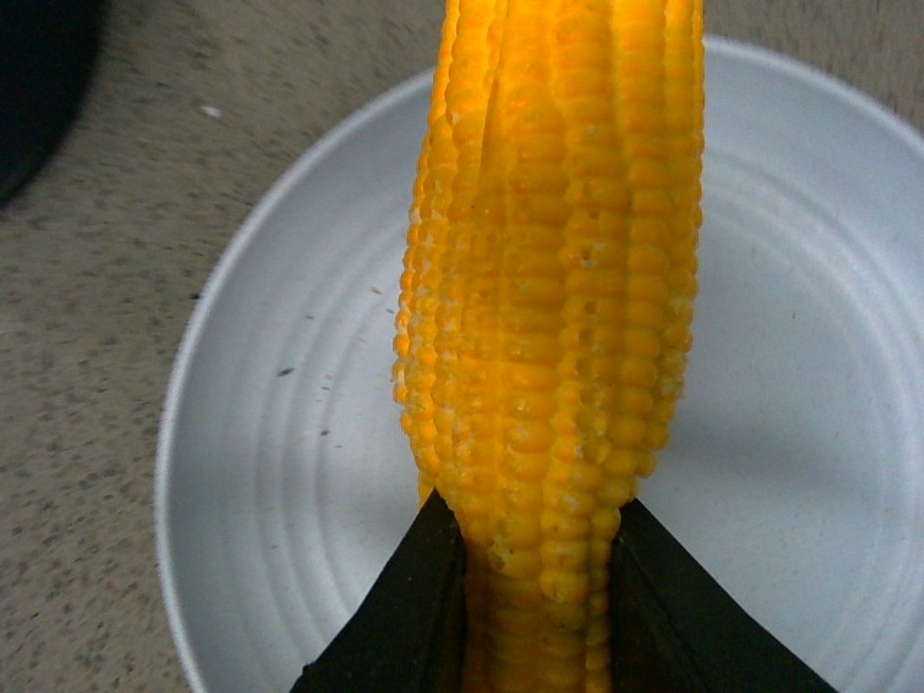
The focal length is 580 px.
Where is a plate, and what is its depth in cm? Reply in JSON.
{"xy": [787, 482], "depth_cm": 15.5}
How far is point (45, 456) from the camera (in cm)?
16.2
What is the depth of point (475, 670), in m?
0.083
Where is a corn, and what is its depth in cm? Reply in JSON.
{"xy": [550, 275], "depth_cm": 7.8}
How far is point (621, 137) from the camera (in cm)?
7.9
